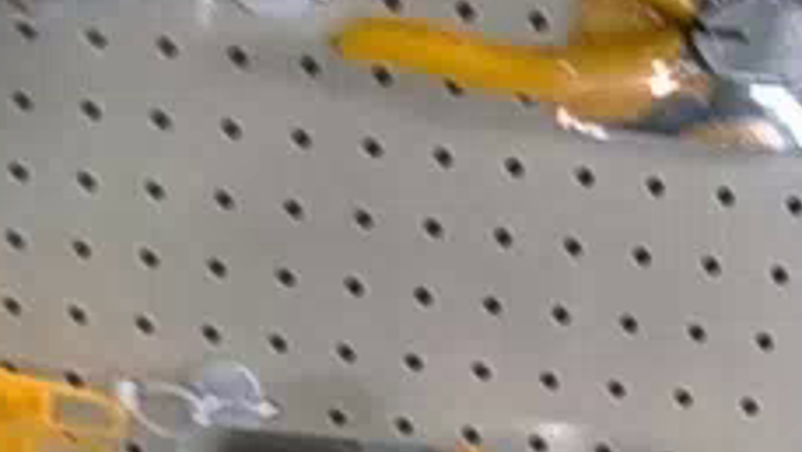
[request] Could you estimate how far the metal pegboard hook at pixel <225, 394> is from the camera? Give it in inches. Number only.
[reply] 13
